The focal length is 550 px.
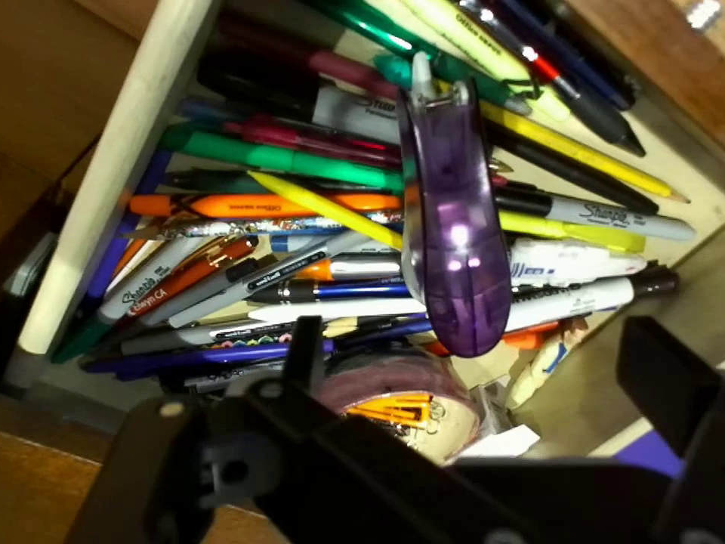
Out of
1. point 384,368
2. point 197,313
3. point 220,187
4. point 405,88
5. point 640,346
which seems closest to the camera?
point 640,346

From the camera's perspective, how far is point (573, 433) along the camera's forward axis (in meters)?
0.326

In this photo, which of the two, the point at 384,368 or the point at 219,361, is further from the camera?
the point at 219,361

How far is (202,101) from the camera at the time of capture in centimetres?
24.7

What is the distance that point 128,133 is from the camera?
0.189m

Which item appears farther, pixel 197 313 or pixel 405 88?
pixel 197 313

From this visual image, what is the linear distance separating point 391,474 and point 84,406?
28.3 cm

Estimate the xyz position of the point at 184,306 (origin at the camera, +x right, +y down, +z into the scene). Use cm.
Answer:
(-9.9, 1.9, 31.0)

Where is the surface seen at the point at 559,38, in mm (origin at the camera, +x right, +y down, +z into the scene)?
(86, -102, 242)

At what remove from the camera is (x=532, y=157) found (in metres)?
0.263

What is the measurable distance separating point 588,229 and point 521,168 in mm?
52

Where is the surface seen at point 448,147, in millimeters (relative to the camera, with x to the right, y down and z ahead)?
(33, -48, 212)

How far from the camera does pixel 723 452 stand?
88mm

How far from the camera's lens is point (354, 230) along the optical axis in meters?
0.270

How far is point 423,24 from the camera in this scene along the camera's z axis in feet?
0.780

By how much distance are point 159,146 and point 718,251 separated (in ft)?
0.968

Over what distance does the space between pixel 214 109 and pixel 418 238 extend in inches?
4.25

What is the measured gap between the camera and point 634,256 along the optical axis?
301 millimetres

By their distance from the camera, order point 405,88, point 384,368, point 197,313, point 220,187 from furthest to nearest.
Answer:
point 197,313 > point 384,368 > point 220,187 > point 405,88

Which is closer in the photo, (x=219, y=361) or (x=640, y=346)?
(x=640, y=346)

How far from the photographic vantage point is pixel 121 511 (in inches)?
3.28

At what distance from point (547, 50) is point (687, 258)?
0.514 feet

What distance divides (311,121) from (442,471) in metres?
0.188
